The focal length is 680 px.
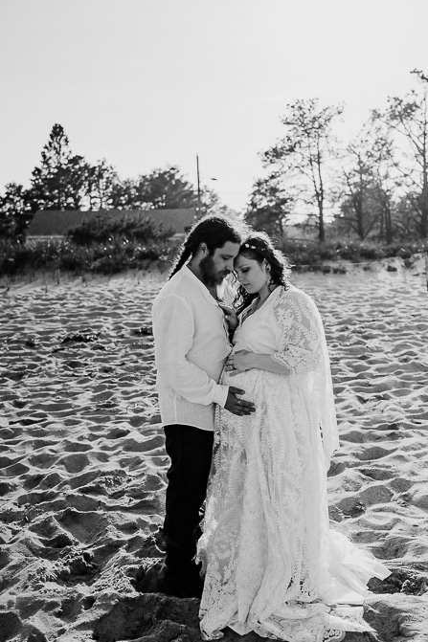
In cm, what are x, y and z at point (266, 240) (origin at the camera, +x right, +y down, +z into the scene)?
(26, -39, 335)

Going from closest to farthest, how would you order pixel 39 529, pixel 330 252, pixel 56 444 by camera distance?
1. pixel 39 529
2. pixel 56 444
3. pixel 330 252

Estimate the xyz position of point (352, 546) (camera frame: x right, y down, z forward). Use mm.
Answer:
(761, 1239, 3700)

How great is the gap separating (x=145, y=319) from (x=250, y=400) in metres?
8.19

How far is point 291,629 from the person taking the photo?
306cm

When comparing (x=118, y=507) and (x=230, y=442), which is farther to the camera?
(x=118, y=507)

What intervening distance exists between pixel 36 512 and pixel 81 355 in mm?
4657

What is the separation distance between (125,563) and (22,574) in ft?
1.86

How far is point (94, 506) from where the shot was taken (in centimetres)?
456

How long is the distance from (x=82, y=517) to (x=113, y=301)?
8.95 meters

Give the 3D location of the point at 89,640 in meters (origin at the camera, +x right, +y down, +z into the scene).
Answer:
(-0.58, 1.49, 3.15)

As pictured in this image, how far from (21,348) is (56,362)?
3.33 feet

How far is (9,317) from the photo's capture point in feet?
38.5

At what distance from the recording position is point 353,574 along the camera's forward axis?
3.46 meters

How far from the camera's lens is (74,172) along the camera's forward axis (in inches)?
2191

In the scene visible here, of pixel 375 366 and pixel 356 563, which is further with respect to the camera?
pixel 375 366

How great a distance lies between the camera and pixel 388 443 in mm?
5393

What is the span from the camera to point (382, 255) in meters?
17.6

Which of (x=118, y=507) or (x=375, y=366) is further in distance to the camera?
(x=375, y=366)

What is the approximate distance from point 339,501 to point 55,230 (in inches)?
1548

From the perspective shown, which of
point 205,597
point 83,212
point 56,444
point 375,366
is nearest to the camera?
point 205,597

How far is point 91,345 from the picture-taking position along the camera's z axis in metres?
9.52

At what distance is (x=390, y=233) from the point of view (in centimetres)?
2944
